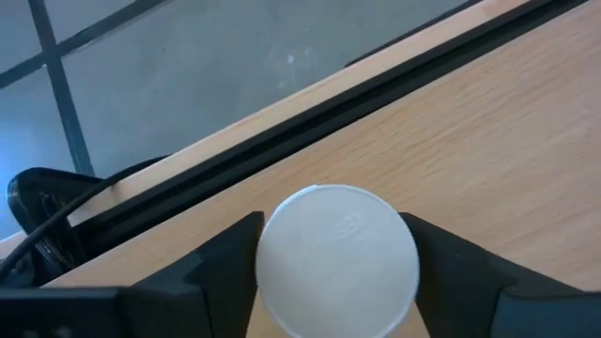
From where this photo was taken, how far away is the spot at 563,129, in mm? Around 143 mm.
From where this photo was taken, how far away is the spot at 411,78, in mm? Around 175 mm.
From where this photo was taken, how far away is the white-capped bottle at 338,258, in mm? Around 81 mm.
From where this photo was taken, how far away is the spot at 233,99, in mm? Around 1131 mm.
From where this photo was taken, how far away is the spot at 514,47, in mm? Around 153 mm.
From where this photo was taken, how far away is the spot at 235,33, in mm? Around 1179 mm.
